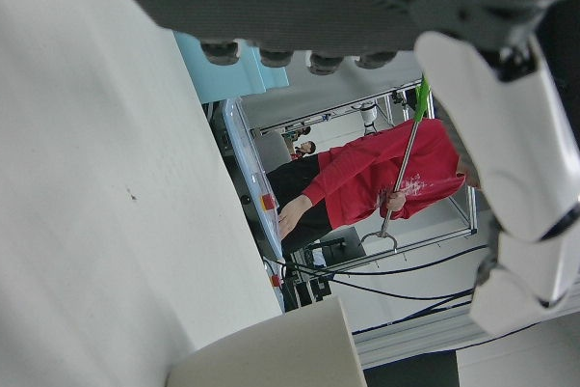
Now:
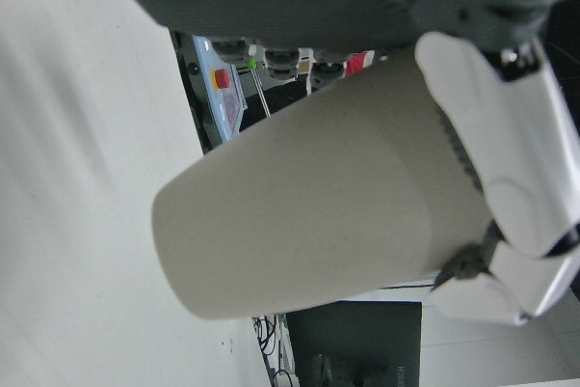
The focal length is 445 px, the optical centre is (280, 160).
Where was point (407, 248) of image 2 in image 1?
out of view
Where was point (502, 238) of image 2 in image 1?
on the gripper
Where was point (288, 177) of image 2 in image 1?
out of view
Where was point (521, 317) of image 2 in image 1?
on the gripper
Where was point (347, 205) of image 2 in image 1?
out of view
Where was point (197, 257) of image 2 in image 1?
out of view
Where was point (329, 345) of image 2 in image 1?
out of view
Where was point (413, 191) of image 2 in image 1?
out of view
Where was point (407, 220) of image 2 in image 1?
out of view
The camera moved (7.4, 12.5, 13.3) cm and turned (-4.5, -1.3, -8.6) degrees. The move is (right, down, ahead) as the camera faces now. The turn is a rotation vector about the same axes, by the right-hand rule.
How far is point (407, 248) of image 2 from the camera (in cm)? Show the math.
Match in image 1: out of view, so can't triangulate
Depth ≈ 11.3 cm
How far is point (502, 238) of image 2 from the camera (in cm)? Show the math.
Match in image 1: it moves with the camera, so can't triangulate
Depth ≈ 9.2 cm
